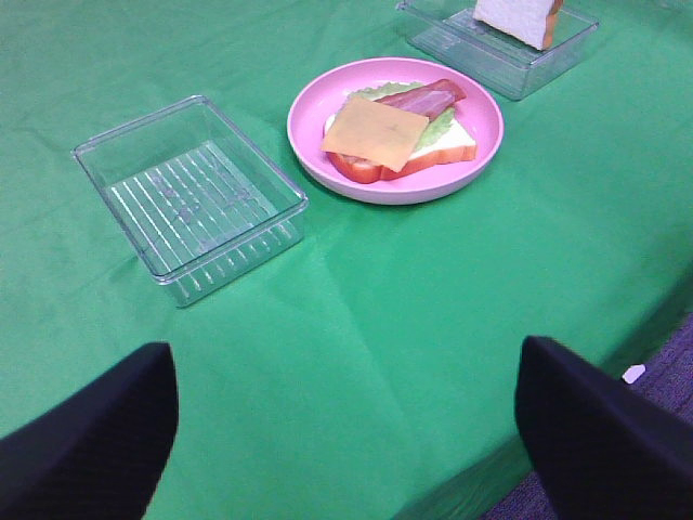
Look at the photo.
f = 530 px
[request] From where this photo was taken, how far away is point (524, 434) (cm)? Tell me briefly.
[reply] In camera coordinates, point (524, 434) has a depth of 11.7 centimetres.
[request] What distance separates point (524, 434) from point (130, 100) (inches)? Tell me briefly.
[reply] The 3D distance between point (524, 434) and point (130, 100) comes to 23.7 inches.
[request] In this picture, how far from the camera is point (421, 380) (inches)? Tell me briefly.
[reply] Point (421, 380) has a depth from the camera of 14.9 inches.
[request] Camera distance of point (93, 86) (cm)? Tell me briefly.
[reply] Point (93, 86) lies at roughly 63.2 centimetres from the camera.
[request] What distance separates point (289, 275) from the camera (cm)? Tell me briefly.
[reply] Looking through the camera, point (289, 275) is about 44.2 centimetres away.
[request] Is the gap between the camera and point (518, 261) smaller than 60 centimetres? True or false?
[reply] True
